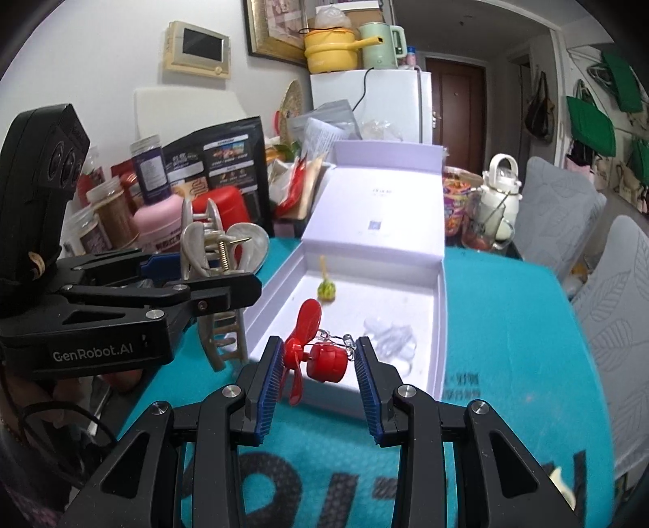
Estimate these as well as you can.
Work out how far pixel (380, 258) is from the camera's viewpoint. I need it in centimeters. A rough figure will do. 36 centimeters.
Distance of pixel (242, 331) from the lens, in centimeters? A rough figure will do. 15 centimeters.
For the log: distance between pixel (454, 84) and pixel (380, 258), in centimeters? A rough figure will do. 385 centimeters.
